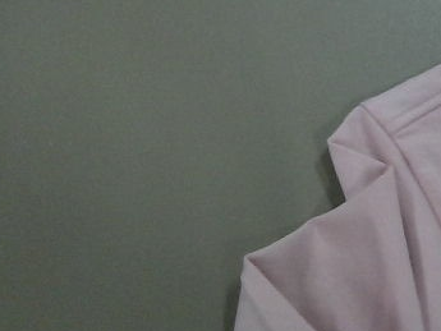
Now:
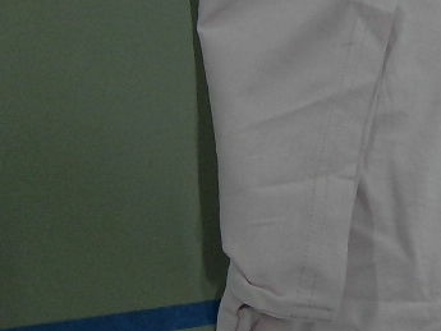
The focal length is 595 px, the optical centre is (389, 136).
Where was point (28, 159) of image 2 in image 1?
out of view
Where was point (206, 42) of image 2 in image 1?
out of view
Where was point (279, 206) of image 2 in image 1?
out of view
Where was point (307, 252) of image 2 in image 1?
out of view
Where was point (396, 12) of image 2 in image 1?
out of view
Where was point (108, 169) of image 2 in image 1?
out of view
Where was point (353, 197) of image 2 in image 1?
out of view
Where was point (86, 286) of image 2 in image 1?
out of view
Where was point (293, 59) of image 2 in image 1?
out of view
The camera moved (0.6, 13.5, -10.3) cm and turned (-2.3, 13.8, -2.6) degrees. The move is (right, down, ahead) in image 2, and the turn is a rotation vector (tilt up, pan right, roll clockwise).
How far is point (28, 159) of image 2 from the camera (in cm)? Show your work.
In image 1: out of view, so can't triangulate
Depth ≈ 24.0 cm
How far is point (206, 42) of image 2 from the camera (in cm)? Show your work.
In image 1: out of view, so can't triangulate
Depth ≈ 28.2 cm
